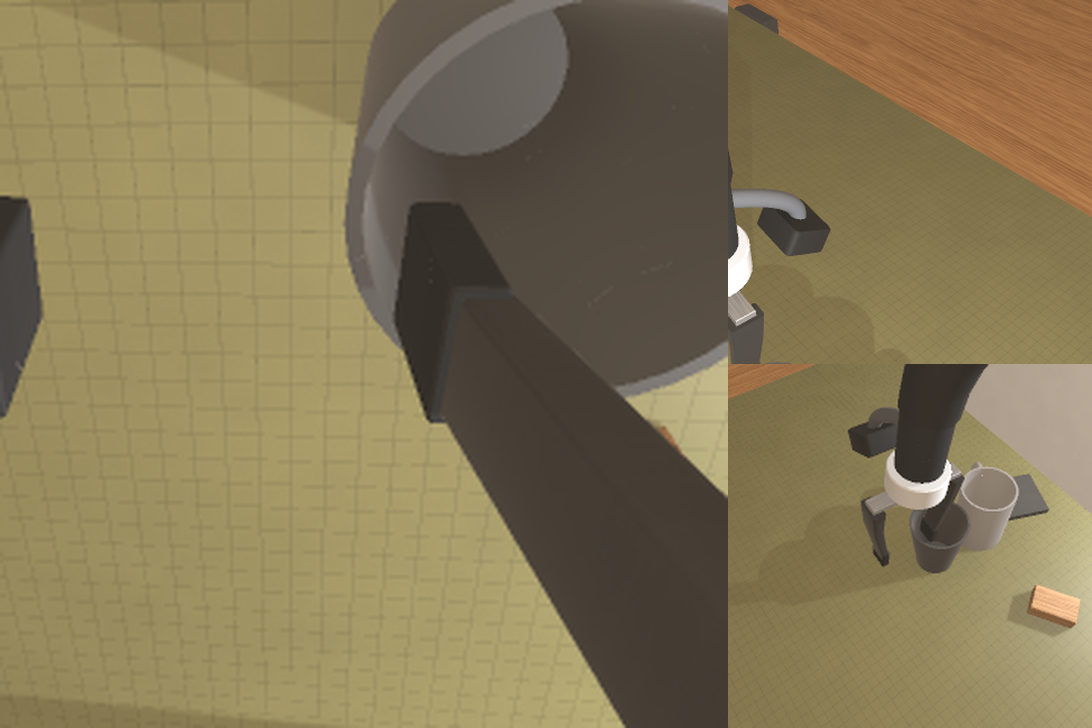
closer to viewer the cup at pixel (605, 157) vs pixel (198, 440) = cup at pixel (605, 157)
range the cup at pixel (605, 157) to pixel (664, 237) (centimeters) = 3
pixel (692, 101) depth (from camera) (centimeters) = 15
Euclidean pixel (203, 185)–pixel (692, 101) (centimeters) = 13
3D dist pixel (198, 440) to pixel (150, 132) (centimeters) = 12
